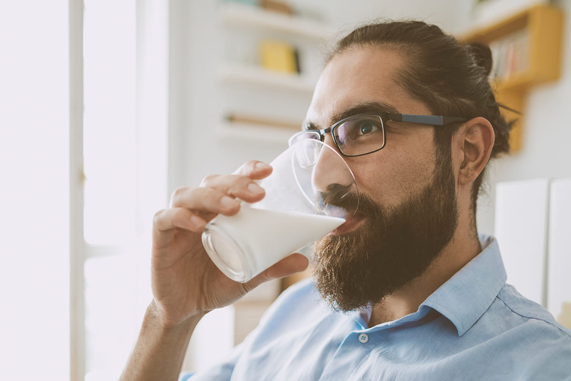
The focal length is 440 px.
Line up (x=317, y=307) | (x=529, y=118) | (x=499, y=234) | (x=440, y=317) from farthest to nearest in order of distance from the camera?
1. (x=529, y=118)
2. (x=499, y=234)
3. (x=317, y=307)
4. (x=440, y=317)

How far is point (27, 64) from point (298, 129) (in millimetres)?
1597

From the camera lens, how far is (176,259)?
0.92 m

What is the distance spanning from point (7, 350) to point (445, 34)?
190 centimetres

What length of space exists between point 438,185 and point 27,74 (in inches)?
65.7

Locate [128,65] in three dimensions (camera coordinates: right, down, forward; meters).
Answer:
(-0.89, -0.71, 2.47)

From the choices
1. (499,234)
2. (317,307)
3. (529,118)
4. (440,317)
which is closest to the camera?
(440,317)

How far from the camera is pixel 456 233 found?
106 cm

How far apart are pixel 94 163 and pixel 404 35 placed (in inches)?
66.4

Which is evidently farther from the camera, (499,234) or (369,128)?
(499,234)

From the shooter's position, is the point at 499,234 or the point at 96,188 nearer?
the point at 499,234

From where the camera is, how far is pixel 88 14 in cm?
219

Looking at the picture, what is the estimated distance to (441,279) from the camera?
3.36ft

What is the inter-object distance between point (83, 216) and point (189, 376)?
1.04 meters

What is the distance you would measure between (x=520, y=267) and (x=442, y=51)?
80 centimetres

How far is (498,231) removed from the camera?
160 cm

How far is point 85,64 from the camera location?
85.3 inches

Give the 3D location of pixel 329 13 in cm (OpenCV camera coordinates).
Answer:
(31, -123, 305)

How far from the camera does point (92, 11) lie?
87.7 inches

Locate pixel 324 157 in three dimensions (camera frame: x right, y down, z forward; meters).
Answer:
(0.07, -0.06, 0.78)

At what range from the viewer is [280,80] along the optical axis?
2.74m

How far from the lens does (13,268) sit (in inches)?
67.5

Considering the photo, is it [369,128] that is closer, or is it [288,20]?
[369,128]
